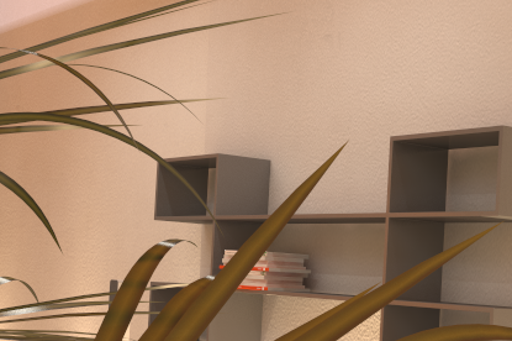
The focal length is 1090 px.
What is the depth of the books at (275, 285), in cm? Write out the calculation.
Edge pixels: (239, 286), (304, 286)
Real span ≈ 25.1 cm
Span in pixels = 304 − 239 = 65 px
Distance from the camera = focal length × real span / span in pixels = 1090 × 25.1 / 65 = 420.9 cm
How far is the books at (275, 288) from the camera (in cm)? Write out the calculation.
Edge pixels: (239, 287), (305, 288)
Real span ≈ 25.2 cm
Span in pixels = √((305 − 239)² + (288 − 287)²) = 66 px
Distance from the camera = focal length × real span / span in pixels = 1090 × 25.2 / 66 = 416.2 cm
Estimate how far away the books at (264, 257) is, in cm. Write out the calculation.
Edge pixels: (222, 257), (307, 256)
Real span ≈ 32.7 cm
Span in pixels = √((307 − 222)² + (257 − 256)²) = 85 px
Distance from the camera = focal length × real span / span in pixels = 1090 × 32.7 / 85 = 419.3 cm
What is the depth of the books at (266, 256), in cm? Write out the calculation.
Edge pixels: (223, 256), (308, 256)
Real span ≈ 32.8 cm
Span in pixels = 308 − 223 = 85 px
Distance from the camera = focal length × real span / span in pixels = 1090 × 32.8 / 85 = 420.6 cm
